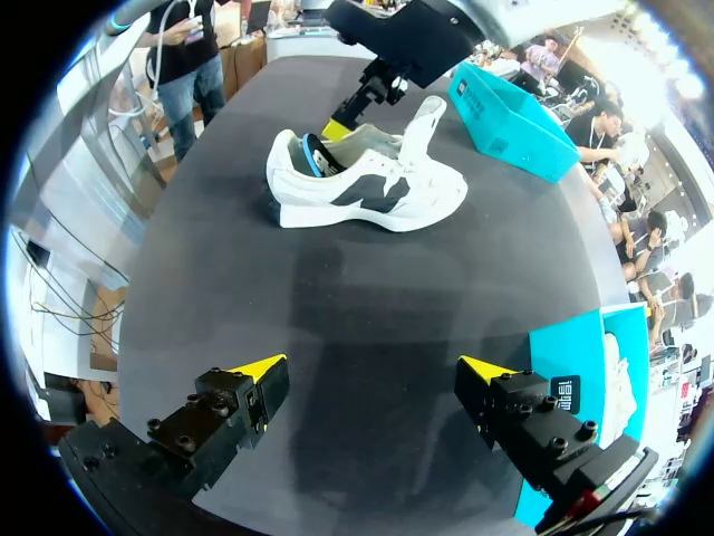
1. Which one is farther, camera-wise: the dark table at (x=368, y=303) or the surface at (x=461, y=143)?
the surface at (x=461, y=143)
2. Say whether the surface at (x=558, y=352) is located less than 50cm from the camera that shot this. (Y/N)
Y
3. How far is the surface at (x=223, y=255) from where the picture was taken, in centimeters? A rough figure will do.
about 27cm
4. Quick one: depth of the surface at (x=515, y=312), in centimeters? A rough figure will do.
about 32cm
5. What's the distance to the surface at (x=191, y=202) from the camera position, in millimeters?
about 288mm
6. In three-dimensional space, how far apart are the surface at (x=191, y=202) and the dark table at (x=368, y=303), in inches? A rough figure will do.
about 13in
